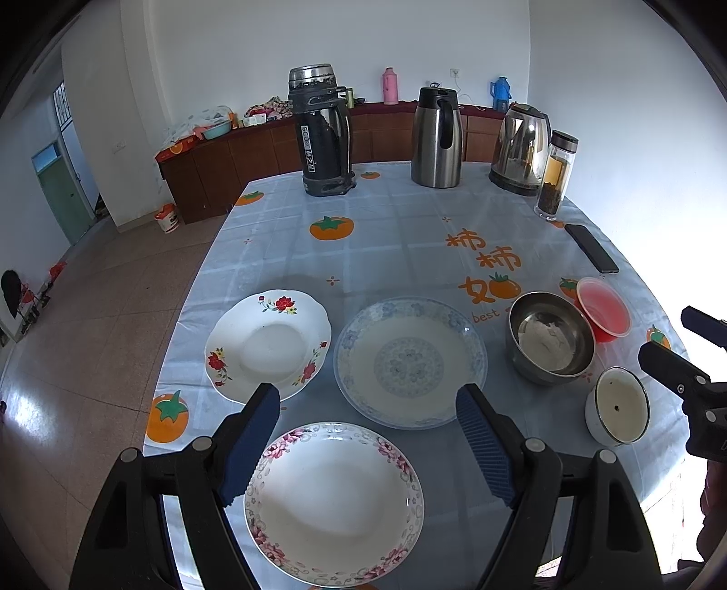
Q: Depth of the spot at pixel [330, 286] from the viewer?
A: approximately 44 centimeters
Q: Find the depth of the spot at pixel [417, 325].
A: approximately 37 centimeters
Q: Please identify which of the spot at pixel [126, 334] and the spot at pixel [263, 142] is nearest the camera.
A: the spot at pixel [126, 334]
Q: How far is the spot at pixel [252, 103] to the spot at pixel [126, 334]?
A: approximately 231 centimeters
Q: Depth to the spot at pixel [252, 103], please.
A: approximately 193 centimeters
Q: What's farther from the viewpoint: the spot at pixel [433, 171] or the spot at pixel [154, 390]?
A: the spot at pixel [154, 390]
